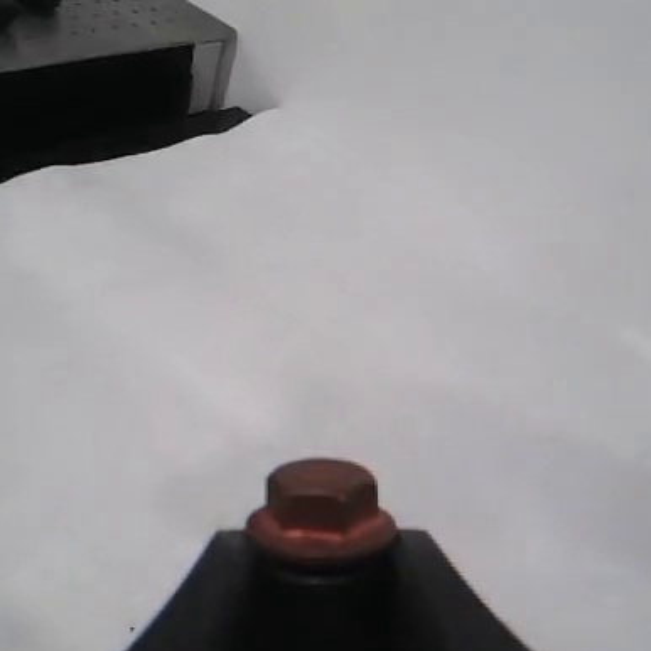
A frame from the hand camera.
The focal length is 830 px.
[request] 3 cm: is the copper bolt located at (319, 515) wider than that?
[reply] No.
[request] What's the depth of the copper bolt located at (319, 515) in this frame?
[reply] Roughly 10.8 cm from the viewpoint.
